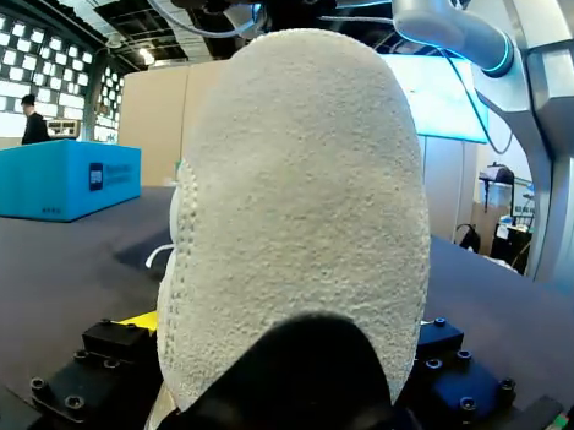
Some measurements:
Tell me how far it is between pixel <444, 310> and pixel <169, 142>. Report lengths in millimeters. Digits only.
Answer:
2605
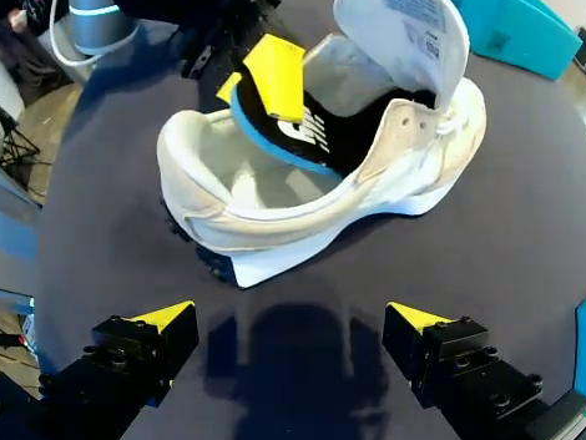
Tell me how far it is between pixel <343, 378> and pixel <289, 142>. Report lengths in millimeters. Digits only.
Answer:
165
